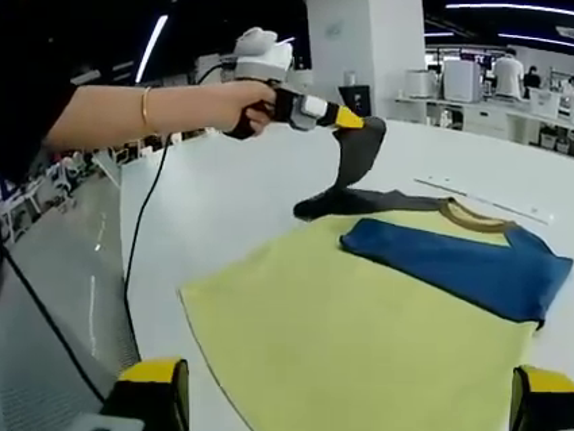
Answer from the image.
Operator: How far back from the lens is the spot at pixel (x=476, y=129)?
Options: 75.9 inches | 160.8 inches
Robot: 75.9 inches
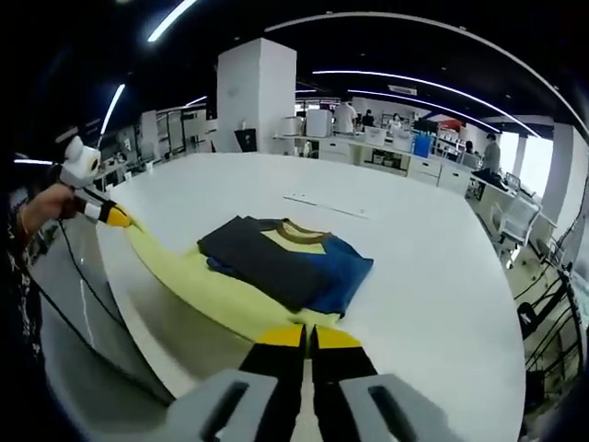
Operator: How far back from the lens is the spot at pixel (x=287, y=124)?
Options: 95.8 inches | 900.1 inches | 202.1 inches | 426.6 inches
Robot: 95.8 inches
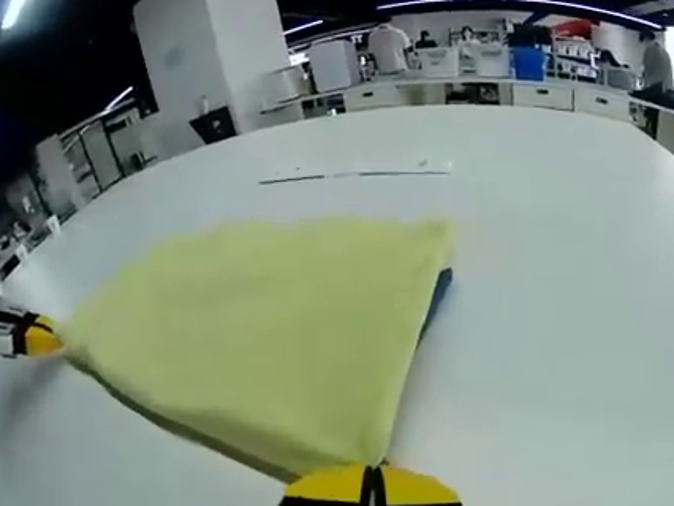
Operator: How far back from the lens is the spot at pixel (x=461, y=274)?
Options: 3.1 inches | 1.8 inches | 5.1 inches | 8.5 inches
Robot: 8.5 inches
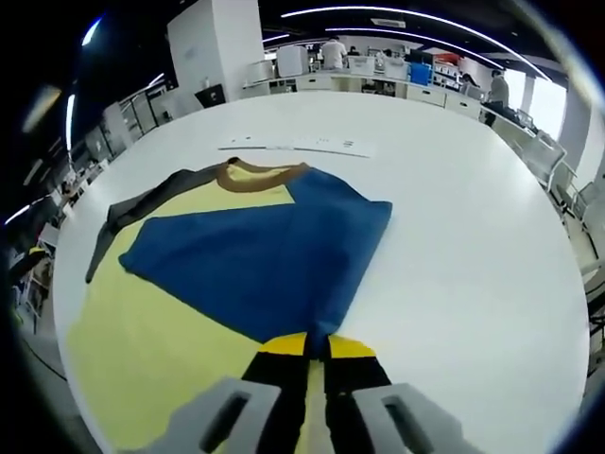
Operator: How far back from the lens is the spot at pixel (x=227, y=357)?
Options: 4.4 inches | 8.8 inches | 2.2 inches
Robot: 4.4 inches
